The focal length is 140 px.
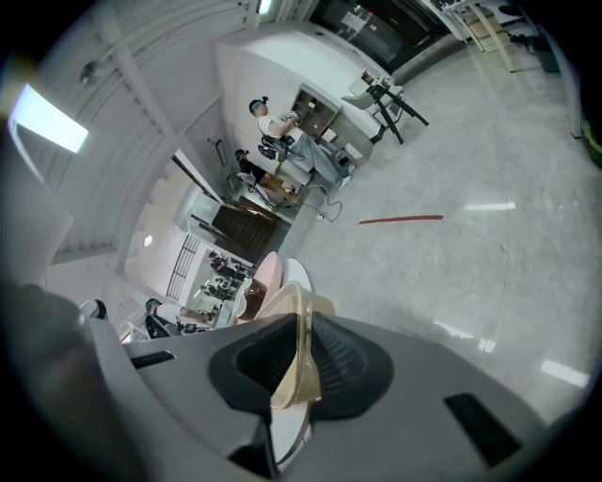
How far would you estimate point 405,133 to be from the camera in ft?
4.020

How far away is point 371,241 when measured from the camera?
3.526ft

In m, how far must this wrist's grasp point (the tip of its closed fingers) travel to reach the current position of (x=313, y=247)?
1.858

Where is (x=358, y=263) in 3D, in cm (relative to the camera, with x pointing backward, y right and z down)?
(-108.4, 43.3, 16.2)

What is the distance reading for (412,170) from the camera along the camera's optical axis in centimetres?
96.8

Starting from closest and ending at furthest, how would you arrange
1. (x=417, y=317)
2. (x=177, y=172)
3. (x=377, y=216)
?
(x=417, y=317)
(x=377, y=216)
(x=177, y=172)

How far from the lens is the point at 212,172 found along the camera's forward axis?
12.562 ft

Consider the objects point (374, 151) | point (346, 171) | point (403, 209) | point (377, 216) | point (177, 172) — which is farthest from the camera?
point (177, 172)

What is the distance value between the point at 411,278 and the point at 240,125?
4071mm

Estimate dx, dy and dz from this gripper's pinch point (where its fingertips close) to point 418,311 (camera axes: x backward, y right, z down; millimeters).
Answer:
(-432, 552, 274)

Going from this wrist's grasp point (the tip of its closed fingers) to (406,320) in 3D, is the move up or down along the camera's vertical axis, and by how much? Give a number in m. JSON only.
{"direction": "down", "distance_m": 0.329}

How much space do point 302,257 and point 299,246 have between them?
1.264ft

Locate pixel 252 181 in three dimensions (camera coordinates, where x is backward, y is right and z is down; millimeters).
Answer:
(-2601, -1014, -1211)

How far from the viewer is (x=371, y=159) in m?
1.684

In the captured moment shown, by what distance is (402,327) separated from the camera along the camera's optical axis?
563mm

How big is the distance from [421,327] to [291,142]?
2.095 metres

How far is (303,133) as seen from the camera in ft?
5.160

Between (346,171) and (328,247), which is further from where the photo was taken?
(346,171)

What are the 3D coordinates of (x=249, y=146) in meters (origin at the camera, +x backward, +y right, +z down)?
(-3.306, -1.468, -2.605)

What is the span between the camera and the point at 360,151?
1.706 meters

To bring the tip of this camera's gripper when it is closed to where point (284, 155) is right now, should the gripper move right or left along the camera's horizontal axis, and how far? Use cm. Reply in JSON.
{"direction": "left", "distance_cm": 25.2}

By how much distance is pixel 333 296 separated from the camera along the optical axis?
1.153 meters

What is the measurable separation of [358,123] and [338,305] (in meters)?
2.328

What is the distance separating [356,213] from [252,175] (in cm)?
215.4

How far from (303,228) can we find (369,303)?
5.977ft

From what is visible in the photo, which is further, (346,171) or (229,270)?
(229,270)

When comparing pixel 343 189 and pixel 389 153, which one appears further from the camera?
pixel 343 189
